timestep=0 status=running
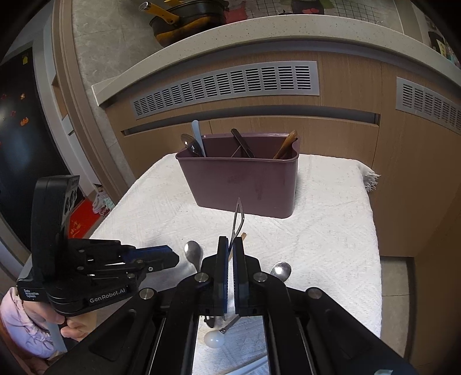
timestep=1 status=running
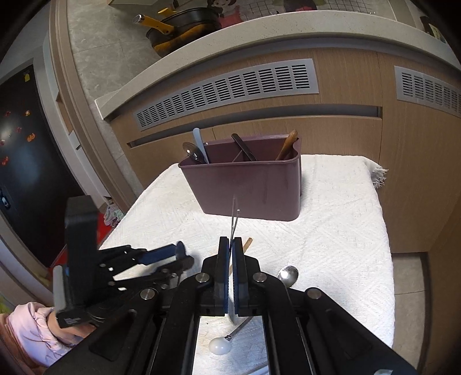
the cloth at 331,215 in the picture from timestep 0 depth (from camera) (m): 0.250
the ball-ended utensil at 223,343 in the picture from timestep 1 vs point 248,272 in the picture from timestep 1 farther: ball-ended utensil at 223,343 in the picture from timestep 1
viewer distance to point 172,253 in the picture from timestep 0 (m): 0.186
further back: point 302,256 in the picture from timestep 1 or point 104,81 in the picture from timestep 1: point 104,81 in the picture from timestep 1
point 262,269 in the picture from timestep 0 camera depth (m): 0.212
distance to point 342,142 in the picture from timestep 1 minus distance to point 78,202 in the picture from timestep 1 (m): 0.235
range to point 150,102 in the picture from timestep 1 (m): 0.476
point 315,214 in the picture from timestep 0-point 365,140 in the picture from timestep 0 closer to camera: point 315,214 in the picture from timestep 0
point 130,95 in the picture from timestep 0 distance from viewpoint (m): 0.481
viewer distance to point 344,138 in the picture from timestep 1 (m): 0.330
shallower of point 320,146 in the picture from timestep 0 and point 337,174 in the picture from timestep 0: point 337,174 in the picture from timestep 0
